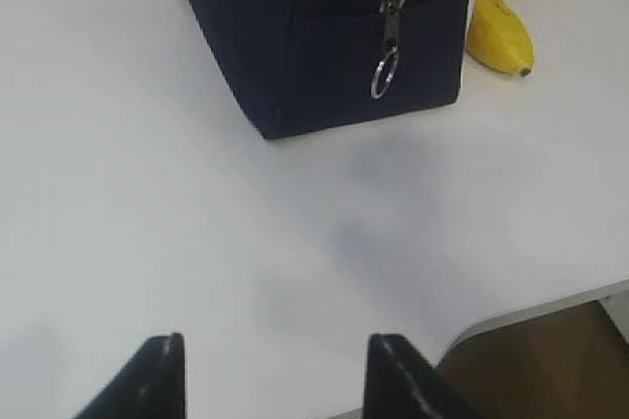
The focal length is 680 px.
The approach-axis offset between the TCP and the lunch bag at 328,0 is 27 cm.
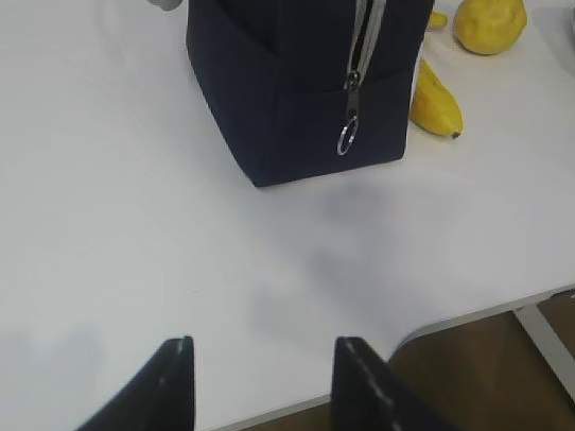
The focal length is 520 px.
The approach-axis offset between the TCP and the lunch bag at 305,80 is 27 cm.
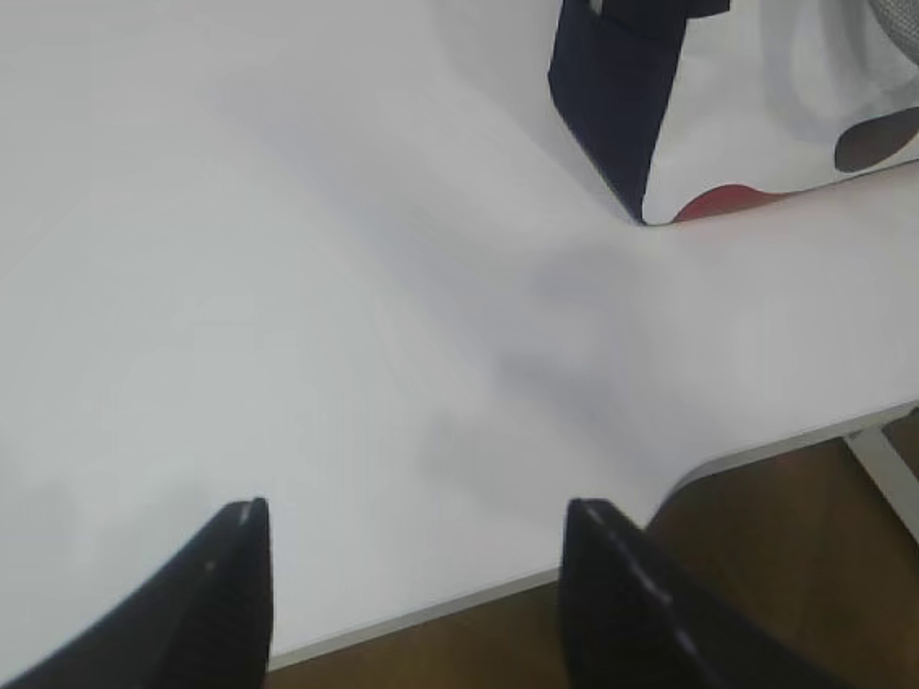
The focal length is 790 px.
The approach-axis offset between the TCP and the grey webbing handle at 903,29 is 25 cm.
